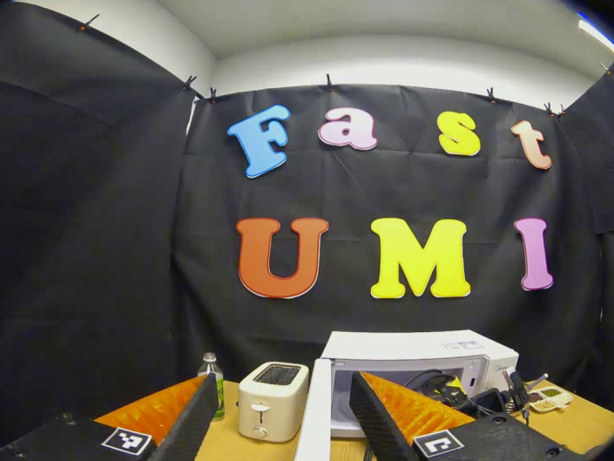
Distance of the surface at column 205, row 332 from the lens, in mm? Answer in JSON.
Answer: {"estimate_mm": 825}
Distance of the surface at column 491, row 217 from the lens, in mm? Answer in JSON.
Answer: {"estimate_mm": 810}
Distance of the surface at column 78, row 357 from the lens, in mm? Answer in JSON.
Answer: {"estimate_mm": 491}
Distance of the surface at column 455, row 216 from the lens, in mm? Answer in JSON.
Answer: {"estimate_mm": 840}
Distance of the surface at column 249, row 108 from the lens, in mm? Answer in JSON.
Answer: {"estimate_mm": 1070}
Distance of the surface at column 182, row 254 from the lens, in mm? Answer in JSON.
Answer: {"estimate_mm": 860}
